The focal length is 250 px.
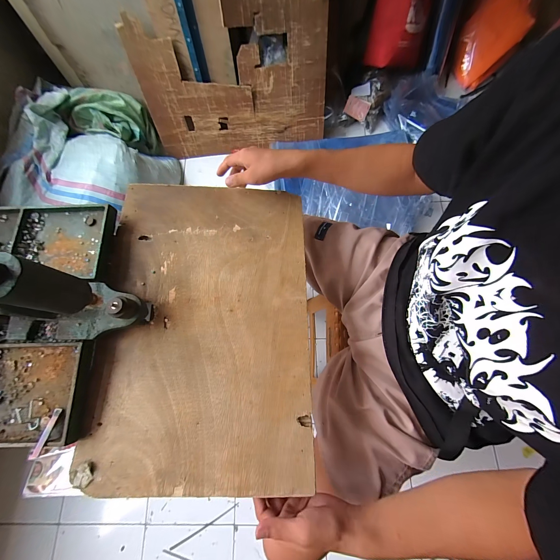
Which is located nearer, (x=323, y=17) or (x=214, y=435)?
(x=214, y=435)

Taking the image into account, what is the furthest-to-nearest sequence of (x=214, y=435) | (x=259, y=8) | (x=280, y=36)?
1. (x=280, y=36)
2. (x=259, y=8)
3. (x=214, y=435)

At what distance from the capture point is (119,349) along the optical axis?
38.7 cm

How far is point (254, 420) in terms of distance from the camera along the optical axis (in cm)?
35.3

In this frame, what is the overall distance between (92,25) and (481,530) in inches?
71.70

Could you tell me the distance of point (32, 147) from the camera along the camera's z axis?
1030 mm

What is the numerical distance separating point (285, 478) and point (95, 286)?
38.1 centimetres

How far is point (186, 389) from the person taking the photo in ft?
1.202

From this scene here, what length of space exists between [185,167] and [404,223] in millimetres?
1161

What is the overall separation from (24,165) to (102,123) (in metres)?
0.366

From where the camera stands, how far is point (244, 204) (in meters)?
0.471

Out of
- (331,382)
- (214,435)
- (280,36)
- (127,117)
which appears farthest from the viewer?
(127,117)

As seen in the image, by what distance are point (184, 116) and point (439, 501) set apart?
155.4 centimetres

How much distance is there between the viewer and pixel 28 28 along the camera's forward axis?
108.9 cm

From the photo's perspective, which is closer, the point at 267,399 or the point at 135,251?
the point at 267,399

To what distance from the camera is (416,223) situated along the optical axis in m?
1.157

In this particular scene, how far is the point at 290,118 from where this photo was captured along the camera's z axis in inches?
49.99

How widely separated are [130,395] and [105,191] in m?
0.942

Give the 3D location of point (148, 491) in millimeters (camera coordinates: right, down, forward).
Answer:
(-172, 277, 329)

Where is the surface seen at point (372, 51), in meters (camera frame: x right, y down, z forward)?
(0.495, -1.219, 1.340)

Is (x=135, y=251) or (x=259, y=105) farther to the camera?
(x=259, y=105)

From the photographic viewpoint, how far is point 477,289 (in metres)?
0.281

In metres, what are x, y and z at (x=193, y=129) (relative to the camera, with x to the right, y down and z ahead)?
(-0.434, -0.761, 1.268)
